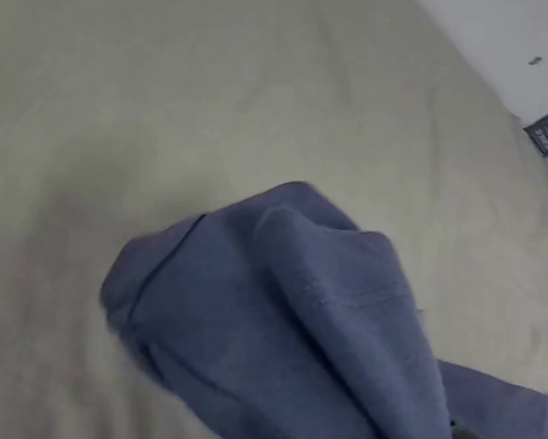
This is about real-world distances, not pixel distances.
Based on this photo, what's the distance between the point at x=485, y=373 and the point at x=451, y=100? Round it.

Approximately 49 cm.

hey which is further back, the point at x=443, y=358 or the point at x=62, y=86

The point at x=443, y=358 is further away.

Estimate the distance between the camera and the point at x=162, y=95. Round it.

Close to 24 cm.

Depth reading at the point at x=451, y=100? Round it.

Roughly 61 cm.

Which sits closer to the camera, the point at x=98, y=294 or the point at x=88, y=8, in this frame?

The point at x=98, y=294 sits closer.

